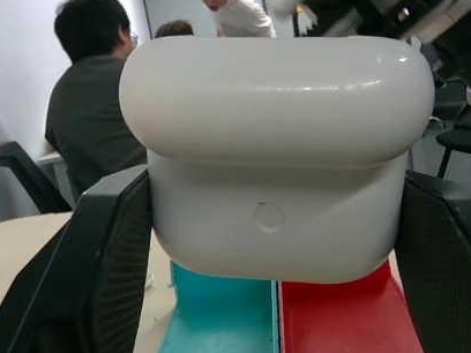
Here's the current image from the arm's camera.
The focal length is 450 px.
**I'm about to grab the white case at (275, 164). How wide is it, in mm? Answer in a sentence.**
The breadth of the white case at (275, 164) is about 51 mm.

**From this vantage point, how far off is the white case at (275, 164), in mm? Answer in a sentence.**
The distance from the camera to the white case at (275, 164) comes out to 80 mm.

